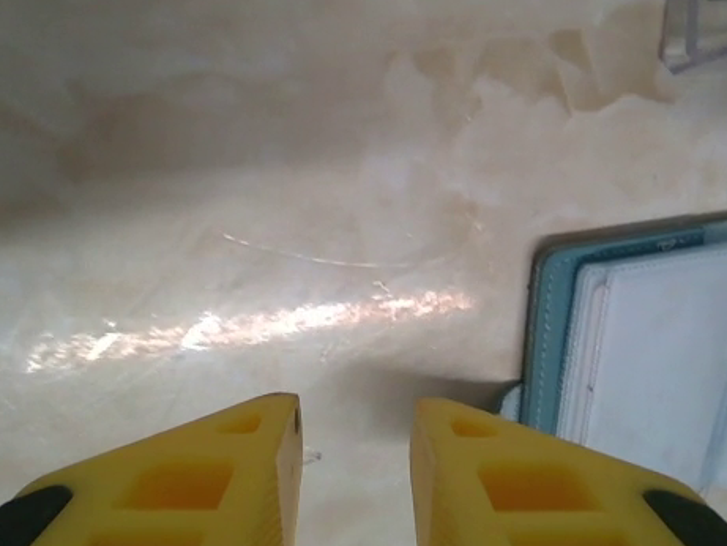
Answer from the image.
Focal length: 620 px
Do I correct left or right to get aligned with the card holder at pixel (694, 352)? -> Hmm, right.
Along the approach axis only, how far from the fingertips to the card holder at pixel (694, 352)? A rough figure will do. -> Around 8 centimeters to go.
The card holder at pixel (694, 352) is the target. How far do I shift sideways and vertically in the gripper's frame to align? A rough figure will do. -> The gripper should go 10 centimeters to the right and 5 centimeters down.
